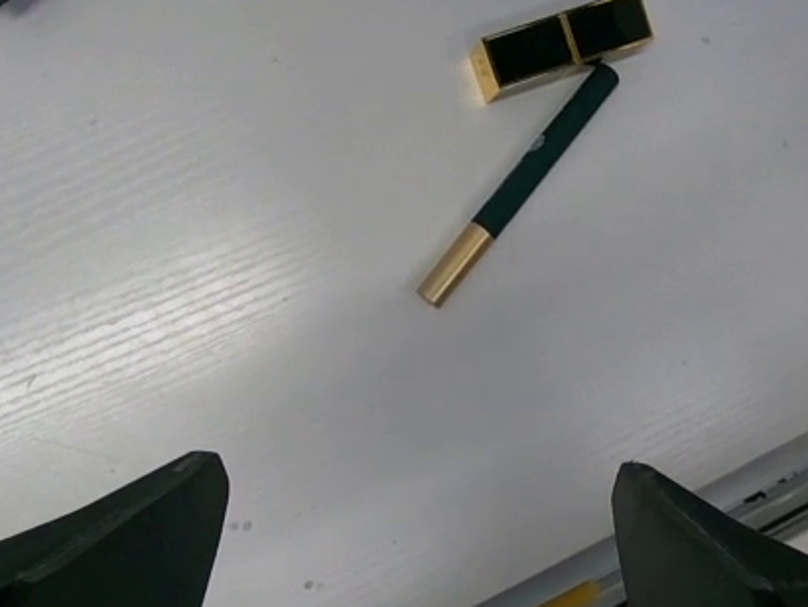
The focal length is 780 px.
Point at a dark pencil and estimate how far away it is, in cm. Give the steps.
Pixel: (548, 148)
Edge pixels: (427, 301), (611, 70)
Span in the image = sqrt((611 - 427)^2 + (301 - 70)^2) = 295 px
Real span ≈ 13.2 cm
Distance = focal length * real span / span in the image = 780 * 13.2 / 295 = 34.9 cm
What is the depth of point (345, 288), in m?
0.337
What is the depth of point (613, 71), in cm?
34.3
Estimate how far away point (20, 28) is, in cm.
30.4
